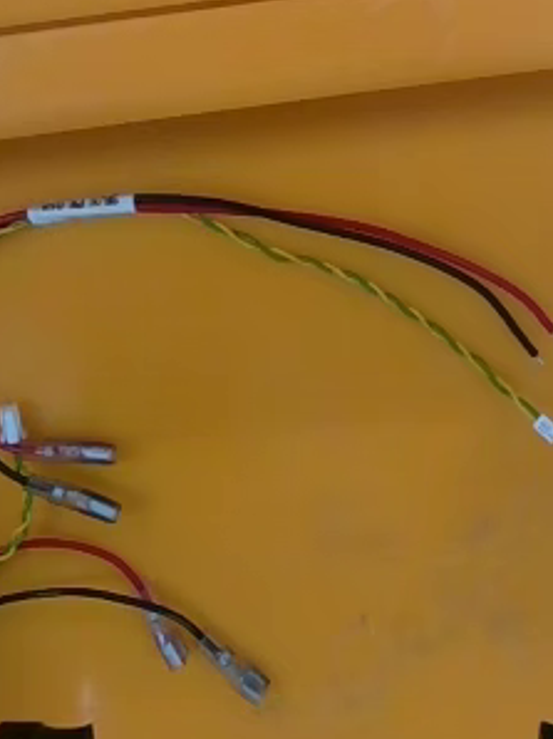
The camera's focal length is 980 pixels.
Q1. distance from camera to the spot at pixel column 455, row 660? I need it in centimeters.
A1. 25.7 centimeters or so.

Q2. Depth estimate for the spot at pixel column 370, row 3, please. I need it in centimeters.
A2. About 13.8 centimeters.

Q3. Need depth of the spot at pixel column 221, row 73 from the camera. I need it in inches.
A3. The depth is 5.6 inches.

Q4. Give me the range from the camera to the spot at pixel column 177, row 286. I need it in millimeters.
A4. Estimated at 221 millimeters.

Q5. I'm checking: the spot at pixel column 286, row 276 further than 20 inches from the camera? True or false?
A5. false

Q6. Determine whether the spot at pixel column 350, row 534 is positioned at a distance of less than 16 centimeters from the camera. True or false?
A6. false

